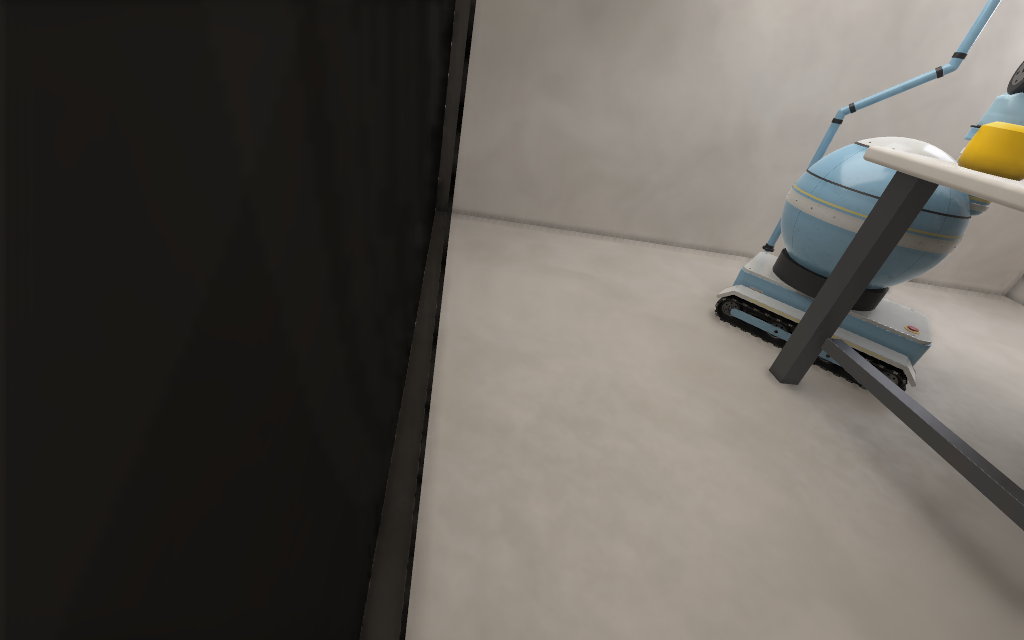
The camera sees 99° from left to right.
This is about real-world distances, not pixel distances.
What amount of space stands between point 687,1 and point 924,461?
189.5cm

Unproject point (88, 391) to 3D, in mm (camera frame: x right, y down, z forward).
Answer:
(-76, 13, 79)

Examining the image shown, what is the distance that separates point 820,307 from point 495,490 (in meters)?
1.153

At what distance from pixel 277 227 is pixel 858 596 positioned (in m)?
1.213

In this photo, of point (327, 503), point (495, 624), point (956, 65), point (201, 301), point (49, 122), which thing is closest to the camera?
point (49, 122)

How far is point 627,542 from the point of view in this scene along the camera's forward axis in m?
0.884

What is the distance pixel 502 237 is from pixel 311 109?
194.9cm

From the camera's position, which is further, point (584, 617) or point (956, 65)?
point (956, 65)

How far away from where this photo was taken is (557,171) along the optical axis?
2.186 meters

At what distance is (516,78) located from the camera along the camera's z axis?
194.6cm

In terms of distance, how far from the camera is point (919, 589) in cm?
91.9

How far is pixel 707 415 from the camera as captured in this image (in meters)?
1.269

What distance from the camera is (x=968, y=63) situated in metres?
2.070

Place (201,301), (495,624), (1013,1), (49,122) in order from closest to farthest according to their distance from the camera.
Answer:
(49,122), (201,301), (495,624), (1013,1)

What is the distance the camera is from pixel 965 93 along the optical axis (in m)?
2.144

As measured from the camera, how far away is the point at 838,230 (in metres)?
1.460

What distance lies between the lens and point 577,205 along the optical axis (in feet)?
7.518

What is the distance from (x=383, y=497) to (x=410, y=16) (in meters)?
0.774

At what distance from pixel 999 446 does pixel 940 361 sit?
1.846 feet

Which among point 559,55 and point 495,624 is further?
point 559,55

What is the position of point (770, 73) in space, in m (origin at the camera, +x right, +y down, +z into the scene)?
(1.190, -1.135, 2.021)

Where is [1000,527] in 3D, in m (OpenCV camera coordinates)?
(1.239, 0.526, 1.113)
